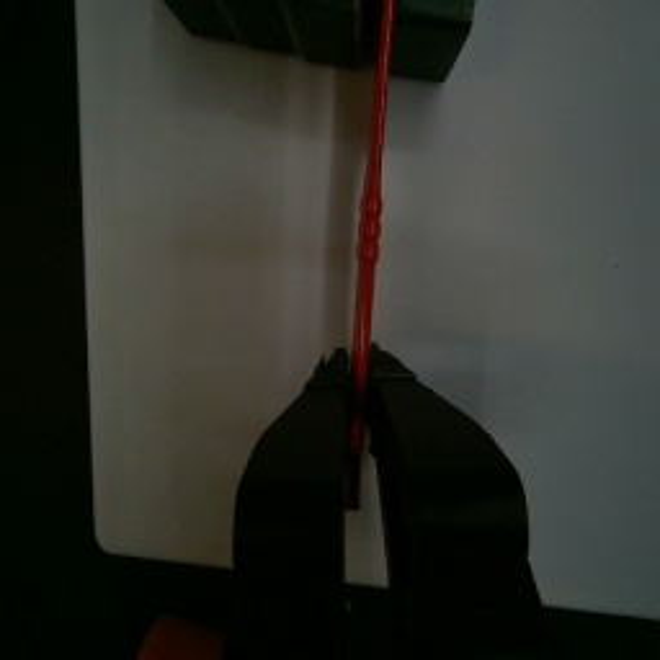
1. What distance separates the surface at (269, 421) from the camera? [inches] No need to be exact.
Roughly 6 inches from the viewpoint.
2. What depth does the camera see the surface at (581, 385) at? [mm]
The depth is 148 millimetres.
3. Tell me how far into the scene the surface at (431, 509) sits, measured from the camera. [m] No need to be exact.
I'd say 0.07 metres.
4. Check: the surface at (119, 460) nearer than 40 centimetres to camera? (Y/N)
Y.
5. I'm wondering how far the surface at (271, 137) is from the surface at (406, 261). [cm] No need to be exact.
Straight line: 6 centimetres.
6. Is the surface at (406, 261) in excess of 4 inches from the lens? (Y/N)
Y.
